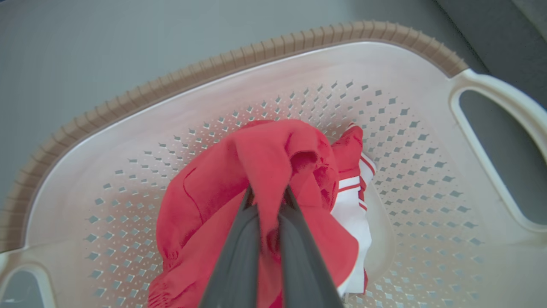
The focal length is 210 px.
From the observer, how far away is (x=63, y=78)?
349mm

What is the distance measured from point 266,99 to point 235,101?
28 millimetres

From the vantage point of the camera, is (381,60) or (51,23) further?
(51,23)

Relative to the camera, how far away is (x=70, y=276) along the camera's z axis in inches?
5.46

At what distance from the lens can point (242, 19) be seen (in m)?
0.378

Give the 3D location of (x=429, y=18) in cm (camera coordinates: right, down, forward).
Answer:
(23.7, -19.8, 31.1)

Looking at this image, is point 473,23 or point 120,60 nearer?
point 473,23

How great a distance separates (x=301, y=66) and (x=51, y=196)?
18.5 cm

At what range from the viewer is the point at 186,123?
15.8cm

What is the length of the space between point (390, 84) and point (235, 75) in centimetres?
11.8

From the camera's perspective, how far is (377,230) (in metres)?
0.253

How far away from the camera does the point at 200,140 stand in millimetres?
185

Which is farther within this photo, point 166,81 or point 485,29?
point 485,29

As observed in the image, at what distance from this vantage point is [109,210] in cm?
17.4

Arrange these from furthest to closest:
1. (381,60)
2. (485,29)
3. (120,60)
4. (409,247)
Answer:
(120,60) → (485,29) → (409,247) → (381,60)

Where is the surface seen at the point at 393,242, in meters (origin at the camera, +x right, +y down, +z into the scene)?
(0.134, 0.106, 0.234)

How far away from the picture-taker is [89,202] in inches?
6.17

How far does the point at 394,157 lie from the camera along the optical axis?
0.661ft

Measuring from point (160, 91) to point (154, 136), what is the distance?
0.171ft

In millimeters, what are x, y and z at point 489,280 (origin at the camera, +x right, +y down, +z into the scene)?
(152, 94, 139)

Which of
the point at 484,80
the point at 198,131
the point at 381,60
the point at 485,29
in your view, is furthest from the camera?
the point at 485,29

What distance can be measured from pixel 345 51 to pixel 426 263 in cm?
20.2

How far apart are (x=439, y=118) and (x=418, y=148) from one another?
3.3 centimetres
